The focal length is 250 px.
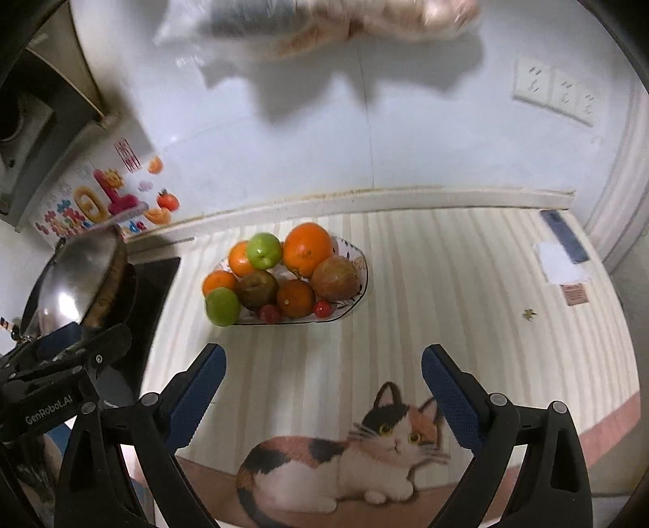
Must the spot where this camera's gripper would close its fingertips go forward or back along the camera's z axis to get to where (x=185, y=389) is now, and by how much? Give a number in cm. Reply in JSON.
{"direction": "back", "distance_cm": 5.2}

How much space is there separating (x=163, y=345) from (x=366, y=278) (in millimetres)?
386

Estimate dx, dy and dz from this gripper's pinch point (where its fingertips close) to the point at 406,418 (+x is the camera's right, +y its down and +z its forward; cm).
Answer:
(10.4, 14.1, 13.5)

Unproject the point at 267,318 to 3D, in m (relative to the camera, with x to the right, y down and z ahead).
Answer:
(-0.076, 0.059, 0.336)

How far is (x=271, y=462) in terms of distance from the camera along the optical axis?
0.840 ft

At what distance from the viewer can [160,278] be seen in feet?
1.603

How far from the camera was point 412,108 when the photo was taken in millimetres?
312

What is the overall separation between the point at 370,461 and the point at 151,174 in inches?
24.78

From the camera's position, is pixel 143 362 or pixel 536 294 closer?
pixel 536 294

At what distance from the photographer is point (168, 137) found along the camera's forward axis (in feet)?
1.126

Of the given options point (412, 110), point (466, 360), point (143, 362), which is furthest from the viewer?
point (143, 362)

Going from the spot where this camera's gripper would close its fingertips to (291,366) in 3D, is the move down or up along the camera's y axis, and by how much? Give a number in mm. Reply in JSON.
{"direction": "down", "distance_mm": 90}

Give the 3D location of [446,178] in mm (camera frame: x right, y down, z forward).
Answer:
(240, -188, 416)

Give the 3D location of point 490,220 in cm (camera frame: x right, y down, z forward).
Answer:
(34.2, -11.3, 41.8)

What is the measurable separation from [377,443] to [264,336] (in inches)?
8.88

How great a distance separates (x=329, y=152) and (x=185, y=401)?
1.361 feet

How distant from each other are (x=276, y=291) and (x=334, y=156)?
0.816 ft

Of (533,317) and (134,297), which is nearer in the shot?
(533,317)

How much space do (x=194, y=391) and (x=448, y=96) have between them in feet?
1.500

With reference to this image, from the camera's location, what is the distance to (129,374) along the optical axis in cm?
35.5

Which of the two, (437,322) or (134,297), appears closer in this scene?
(437,322)

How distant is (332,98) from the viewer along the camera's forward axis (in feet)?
1.015

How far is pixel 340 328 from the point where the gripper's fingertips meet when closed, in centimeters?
23.0

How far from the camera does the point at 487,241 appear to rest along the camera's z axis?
0.393 metres

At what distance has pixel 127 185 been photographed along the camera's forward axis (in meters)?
0.416

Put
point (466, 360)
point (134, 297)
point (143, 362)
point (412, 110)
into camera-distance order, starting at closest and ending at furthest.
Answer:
point (466, 360)
point (412, 110)
point (143, 362)
point (134, 297)

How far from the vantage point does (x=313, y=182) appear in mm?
448
